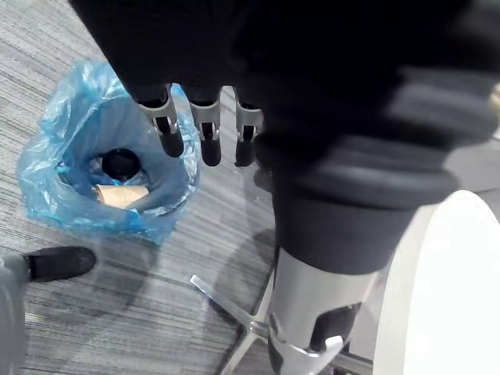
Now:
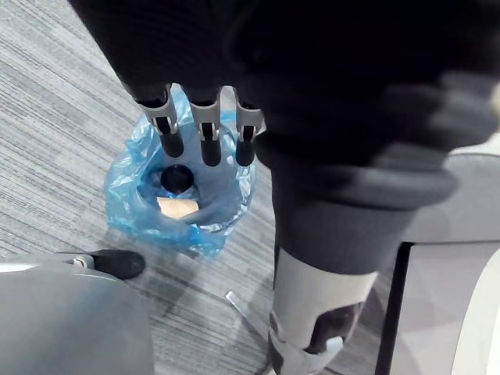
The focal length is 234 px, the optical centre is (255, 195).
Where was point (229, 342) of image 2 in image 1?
[198, 325]
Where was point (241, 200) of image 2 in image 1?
[188, 180]
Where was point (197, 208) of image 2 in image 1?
[146, 194]
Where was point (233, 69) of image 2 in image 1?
on the gripper
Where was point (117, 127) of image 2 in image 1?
[42, 113]
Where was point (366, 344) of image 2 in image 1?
hidden
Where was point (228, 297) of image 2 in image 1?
[192, 281]
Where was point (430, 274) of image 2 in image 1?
hidden
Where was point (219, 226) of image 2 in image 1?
[166, 209]
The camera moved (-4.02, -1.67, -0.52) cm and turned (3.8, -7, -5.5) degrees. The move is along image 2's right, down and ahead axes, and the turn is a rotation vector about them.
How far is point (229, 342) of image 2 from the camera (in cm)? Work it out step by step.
Same point in image 1: (198, 325)
Lens distortion: small
With the camera's turn undone = (198, 325) rotated by (-3.8, 7, 5.5) degrees = (213, 338)
Disparity in x = 213 - 229 = -16 px
Pixels from centre = 213 - 255 = -42 px
Depth = (focal length * move right - pixels from centre * move ahead) / disparity = (234 * (-4.02) - (-42) * (-0.52)) / (-16) = (-940.68 - 21.84) / (-16) = -962.52 / (-16) = 60.2 cm
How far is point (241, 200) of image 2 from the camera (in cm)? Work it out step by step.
Same point in image 1: (188, 180)
Lens distortion: small
With the camera's turn undone = (188, 180) rotated by (-3.8, 7, 5.5) degrees = (219, 191)
Disparity in x = 219 - 241 = -22 px
Pixels from centre = 219 - 255 = -36 px
Depth = (focal length * move right - pixels from centre * move ahead) / disparity = (234 * (-4.02) - (-36) * (-0.52)) / (-22) = (-940.68 - 18.72) / (-22) = -959.4 / (-22) = 43.6 cm
